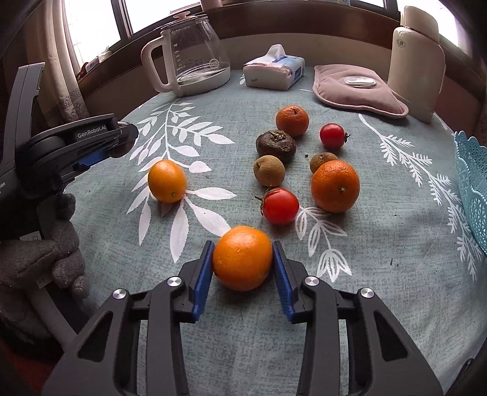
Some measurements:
1. If this photo were rotated 180 degrees, which would then sit nearer the top edge, the tangerine seen at (242, 253) or the tissue pack?
the tangerine
2. With depth measured from the camera, does `depth(the tissue pack) < depth(the tangerine seen at (242, 253))` hold?
no
3. If a point cloud filter discards everything beyond a cutoff distance, which of the tangerine seen at (242, 253) or the tissue pack could survive while the other is cut?
the tangerine
